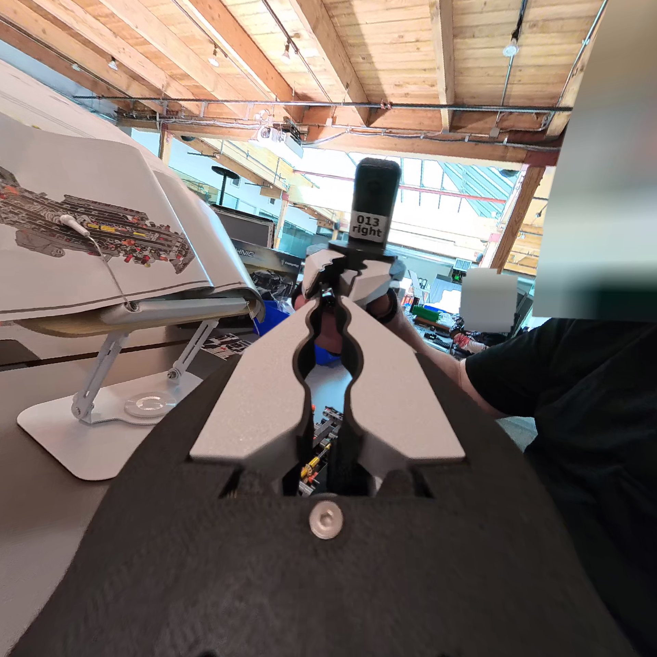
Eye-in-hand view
- the black short sleeve at (x=554, y=370) camera range: 0.4 m
- point-to-point distance the black short sleeve at (x=554, y=370)–the spot at (x=543, y=153): 4.4 m
- deeper object, the spot at (x=31, y=143) vs the spot at (x=422, y=141): the spot at (x=422, y=141)
